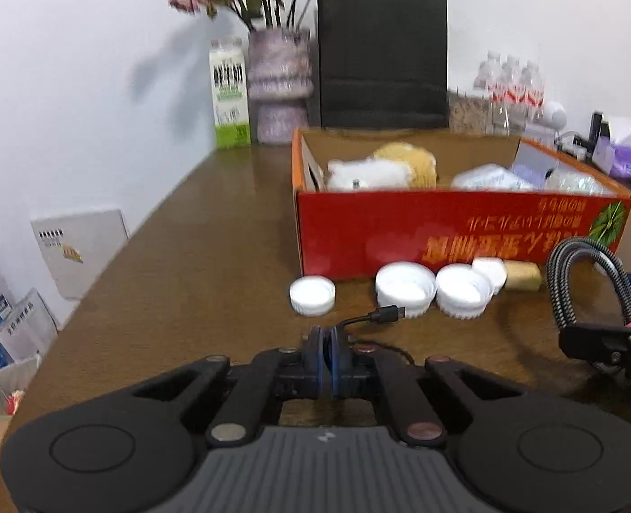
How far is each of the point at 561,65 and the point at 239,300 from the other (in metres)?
0.974

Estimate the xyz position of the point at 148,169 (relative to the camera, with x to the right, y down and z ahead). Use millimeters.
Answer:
(-442, -226, 782)

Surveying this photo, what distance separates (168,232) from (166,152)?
0.540 metres

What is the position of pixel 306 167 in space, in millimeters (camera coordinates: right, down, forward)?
(-9, -83, 302)

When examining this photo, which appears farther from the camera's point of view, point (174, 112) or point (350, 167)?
point (174, 112)

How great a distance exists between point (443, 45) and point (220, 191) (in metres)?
0.509

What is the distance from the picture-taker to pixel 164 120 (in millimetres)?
719

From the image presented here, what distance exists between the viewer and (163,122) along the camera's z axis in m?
0.722

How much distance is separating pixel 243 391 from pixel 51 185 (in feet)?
3.641

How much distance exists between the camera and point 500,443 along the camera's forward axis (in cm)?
5.0

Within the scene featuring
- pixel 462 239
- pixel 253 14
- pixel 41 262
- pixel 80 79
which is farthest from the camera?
pixel 41 262

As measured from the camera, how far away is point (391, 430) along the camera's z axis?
0.061 metres

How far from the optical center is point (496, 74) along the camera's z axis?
0.619 m

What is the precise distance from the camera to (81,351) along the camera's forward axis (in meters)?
0.185

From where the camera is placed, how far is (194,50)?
2.080 feet

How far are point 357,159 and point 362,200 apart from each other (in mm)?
230

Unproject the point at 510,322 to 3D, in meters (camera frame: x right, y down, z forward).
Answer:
(0.131, 0.045, 0.194)

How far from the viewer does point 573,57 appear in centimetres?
58.6

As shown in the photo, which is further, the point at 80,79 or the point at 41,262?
the point at 41,262

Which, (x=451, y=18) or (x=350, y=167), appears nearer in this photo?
(x=350, y=167)

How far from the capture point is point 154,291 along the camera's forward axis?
24.3cm

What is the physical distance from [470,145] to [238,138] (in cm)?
45.9

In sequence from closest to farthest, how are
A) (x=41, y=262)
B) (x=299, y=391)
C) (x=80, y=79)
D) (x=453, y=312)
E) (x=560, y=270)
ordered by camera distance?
1. (x=299, y=391)
2. (x=560, y=270)
3. (x=453, y=312)
4. (x=80, y=79)
5. (x=41, y=262)
